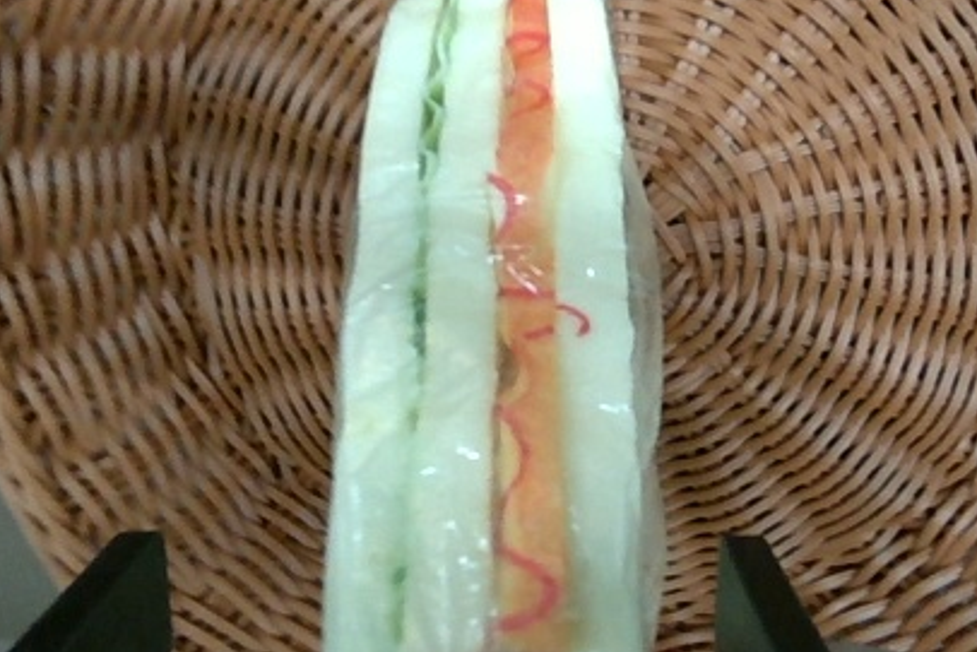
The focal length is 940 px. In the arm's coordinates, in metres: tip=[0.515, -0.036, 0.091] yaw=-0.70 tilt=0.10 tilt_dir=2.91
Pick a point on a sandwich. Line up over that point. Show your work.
Sandwich: at (492, 386)
Where the gripper would land: (449, 549)
Gap right in the picture ≈ 0.009 m
Gap up in the picture ≈ 0.033 m
Picture right, in the arm's axes = (cos(yaw), sin(yaw)) = (cos(-0.70), sin(-0.70)) = (0.765, -0.644)
Picture up, in the arm's axes = (-sin(yaw), cos(yaw)) = (0.644, 0.765)
Move = gap right × picture right + gap up × picture up = 0.009 × (0.765, -0.644) + 0.033 × (0.644, 0.765) = (0.028, 0.019) m
New position = tip + move = (0.515, -0.036) + (0.028, 0.019) = (0.543, -0.017) m
Distance to move = √(0.028² + 0.019²) = 0.034 m
Lined up before moving (within 0.02 m)? 0.034 ≥ 0.02, so no
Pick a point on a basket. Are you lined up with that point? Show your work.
Basket: at (898, 140)
Where the gripper would land: (449, 549)
Gap right in the picture ≈ 0.096 m
Gap up in the picture ≈ 0.063 m
Picture right, in the arm's axes = (cos(yaw), sin(yaw)) = (cos(-0.70), sin(-0.70)) = (0.765, -0.644)
Picture up, in the arm's axes = (-sin(yaw), cos(yaw)) = (0.644, 0.765)
Move = gap right × picture right + gap up × picture up = 0.096 × (0.765, -0.644) + 0.063 × (0.644, 0.765) = (0.114, -0.014) m
New position = tip + move = (0.515, -0.036) + (0.114, -0.014) = (0.629, -0.050) m
Distance to move = √(0.114² + (-0.014)²) = 0.115 m
Lined up (within 0.02 m)? 0.115 ≥ 0.02, so no
